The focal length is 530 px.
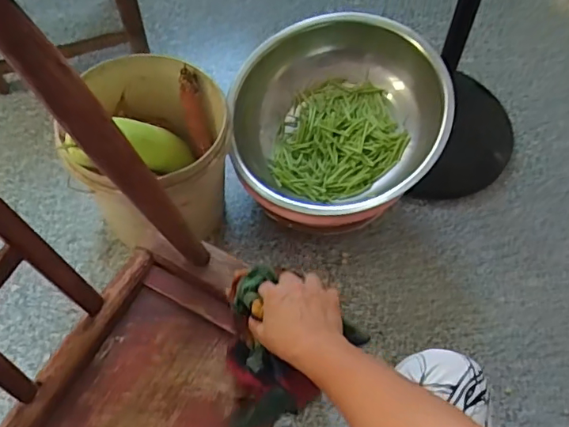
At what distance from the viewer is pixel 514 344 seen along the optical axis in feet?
3.058

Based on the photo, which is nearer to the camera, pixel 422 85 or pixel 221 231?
pixel 422 85

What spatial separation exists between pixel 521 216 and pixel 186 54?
0.817 meters

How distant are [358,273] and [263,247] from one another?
0.604 feet

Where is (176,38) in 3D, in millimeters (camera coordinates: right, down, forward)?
(-257, -415, 1275)

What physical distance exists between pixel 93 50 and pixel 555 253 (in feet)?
3.464

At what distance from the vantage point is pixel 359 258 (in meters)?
1.000

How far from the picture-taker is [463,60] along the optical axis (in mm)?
1294

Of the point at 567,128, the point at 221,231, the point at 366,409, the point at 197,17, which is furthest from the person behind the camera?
the point at 197,17

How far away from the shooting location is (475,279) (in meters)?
0.988

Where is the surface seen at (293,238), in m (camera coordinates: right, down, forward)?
(0.018, 0.048, 1.023)

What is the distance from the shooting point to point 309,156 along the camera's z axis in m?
0.957

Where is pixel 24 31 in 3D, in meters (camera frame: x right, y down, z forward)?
(-0.209, -0.146, 0.431)

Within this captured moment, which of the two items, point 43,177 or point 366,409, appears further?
point 43,177

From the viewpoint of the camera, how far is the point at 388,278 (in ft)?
3.215

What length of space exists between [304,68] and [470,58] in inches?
21.92

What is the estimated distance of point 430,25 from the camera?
133.5cm

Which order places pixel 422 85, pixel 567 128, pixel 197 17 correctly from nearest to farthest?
pixel 422 85 → pixel 567 128 → pixel 197 17

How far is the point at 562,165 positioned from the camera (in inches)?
44.68

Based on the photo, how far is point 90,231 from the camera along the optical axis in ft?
3.332

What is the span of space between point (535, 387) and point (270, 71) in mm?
704

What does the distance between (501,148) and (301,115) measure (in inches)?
18.50

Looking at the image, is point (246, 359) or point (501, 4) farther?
point (501, 4)
